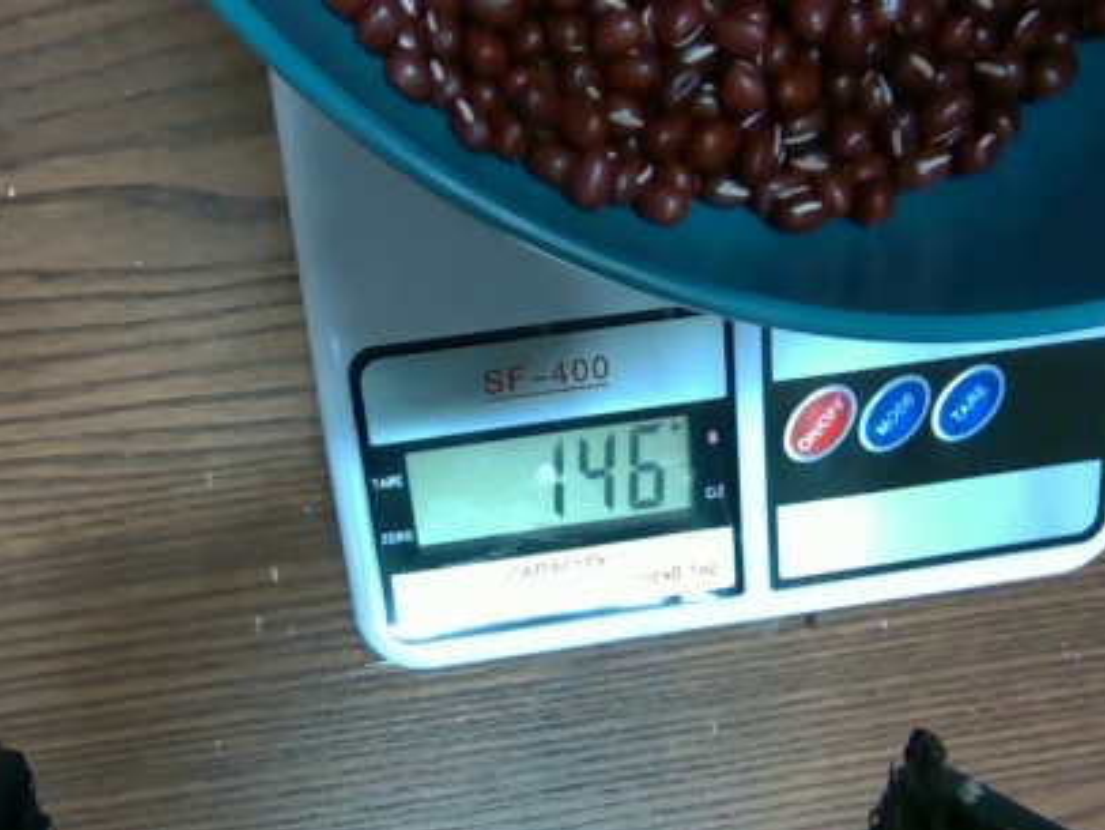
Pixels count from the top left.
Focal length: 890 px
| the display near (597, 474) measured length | 2.0 inches |
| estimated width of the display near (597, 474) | 0.7 inches |
